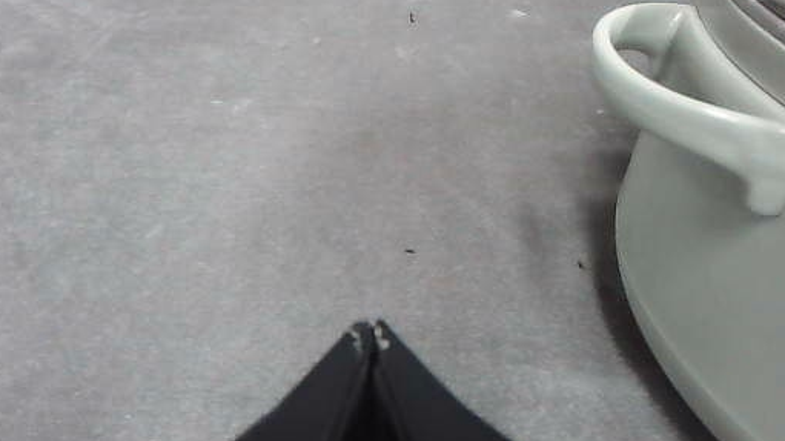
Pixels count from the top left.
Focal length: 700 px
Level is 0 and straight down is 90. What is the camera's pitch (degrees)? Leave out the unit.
40
